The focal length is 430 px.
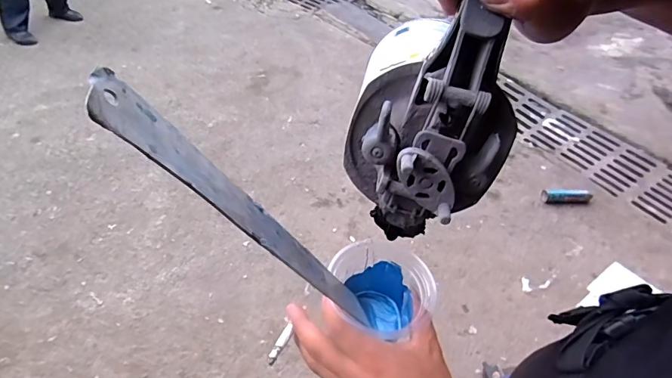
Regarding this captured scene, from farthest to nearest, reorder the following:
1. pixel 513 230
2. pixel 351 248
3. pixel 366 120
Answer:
pixel 513 230, pixel 351 248, pixel 366 120

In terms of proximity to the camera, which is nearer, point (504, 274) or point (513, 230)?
point (504, 274)

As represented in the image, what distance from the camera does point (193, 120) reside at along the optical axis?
2230 millimetres

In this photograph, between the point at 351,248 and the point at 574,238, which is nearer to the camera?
the point at 351,248

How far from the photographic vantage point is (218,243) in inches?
63.34

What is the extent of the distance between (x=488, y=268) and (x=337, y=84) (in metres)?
1.42

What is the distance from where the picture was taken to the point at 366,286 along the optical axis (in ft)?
1.35

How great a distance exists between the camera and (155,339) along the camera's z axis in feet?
4.38

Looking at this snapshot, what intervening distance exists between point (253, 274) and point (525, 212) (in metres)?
1.15

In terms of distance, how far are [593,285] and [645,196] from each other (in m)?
0.77

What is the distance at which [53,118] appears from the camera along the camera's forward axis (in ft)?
7.26

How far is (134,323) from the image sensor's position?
1378 millimetres

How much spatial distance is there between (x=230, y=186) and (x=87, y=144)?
210.0 centimetres

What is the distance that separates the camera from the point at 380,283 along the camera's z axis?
412 mm

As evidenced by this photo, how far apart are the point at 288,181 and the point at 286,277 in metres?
0.55

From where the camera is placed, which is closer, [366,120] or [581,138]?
[366,120]

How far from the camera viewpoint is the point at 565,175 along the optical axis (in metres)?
2.06

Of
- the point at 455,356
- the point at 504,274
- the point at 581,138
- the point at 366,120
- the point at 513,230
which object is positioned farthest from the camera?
the point at 581,138

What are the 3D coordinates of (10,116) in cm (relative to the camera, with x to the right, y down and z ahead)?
(-169.9, -38.1, 222.2)

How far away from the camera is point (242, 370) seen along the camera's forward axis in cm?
126.4

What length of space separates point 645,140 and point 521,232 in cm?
122.2

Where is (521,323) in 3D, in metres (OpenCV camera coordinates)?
(0.625, 0.455, 1.434)

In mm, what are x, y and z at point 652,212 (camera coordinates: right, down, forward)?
(1432, 108, 1922)
